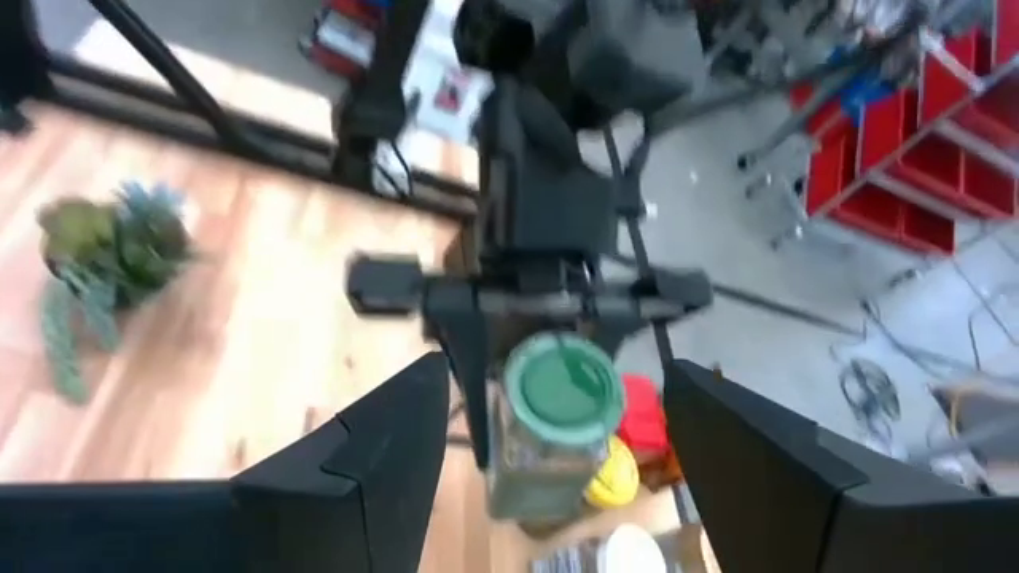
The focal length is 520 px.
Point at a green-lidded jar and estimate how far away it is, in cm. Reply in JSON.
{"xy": [558, 397], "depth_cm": 18.1}
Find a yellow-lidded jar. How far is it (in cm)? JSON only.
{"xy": [610, 492], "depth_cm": 33.9}
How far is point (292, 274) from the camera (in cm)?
61.6
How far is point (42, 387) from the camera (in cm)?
44.5
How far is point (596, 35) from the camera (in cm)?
20.8
